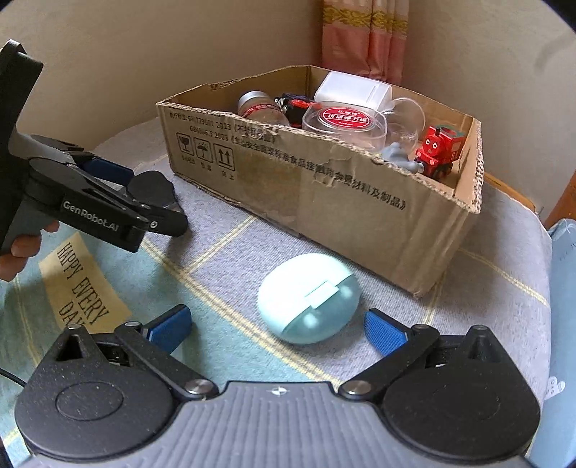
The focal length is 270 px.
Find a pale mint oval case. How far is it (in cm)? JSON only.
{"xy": [309, 296], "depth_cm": 12.6}
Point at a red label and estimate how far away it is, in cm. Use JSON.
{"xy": [345, 117], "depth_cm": 21.0}
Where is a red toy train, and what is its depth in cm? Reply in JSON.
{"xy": [442, 143], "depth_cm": 19.8}
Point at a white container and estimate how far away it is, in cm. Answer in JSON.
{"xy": [338, 86], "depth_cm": 28.6}
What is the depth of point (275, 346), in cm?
14.2
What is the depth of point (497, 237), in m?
0.203
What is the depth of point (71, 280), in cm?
16.4
